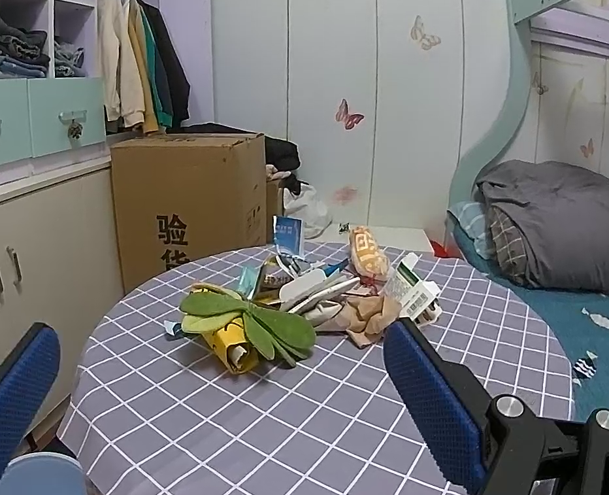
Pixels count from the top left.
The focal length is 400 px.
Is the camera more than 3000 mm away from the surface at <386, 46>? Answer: no
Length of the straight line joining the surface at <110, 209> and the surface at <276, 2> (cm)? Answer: roughly 116.1 cm
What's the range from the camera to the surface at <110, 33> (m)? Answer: roughly 1.162 m
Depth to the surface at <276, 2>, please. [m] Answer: roughly 1.563 m
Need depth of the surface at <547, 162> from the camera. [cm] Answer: roughly 156.5 cm
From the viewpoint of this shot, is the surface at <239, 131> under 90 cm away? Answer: no
